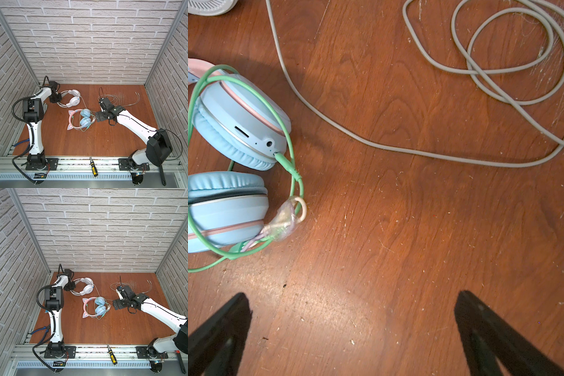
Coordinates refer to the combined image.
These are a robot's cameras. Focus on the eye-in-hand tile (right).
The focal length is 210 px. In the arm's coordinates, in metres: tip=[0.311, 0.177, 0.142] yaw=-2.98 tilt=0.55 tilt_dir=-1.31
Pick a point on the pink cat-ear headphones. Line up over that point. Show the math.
Pink cat-ear headphones: at (214, 187)
Where the gripper would land: (357, 243)
Offset right in the image ≈ -0.109 m
Offset up in the image ≈ 0.052 m
Image right, in the arm's axes = (cos(yaw), sin(yaw)) = (cos(-2.98), sin(-2.98)) = (-0.987, -0.161)
Image up, in the arm's axes = (-sin(yaw), cos(yaw)) = (0.161, -0.987)
Move = offset right × image right + offset up × image up = -0.109 × (-0.987, -0.161) + 0.052 × (0.161, -0.987) = (0.116, -0.034) m
Target = tip + move = (0.311, 0.177) + (0.116, -0.034) = (0.427, 0.143) m
Distance to move = √(0.116² + (-0.034)²) = 0.121 m
Lined up already (within 0.02 m)? 0.121 ≥ 0.02, so no
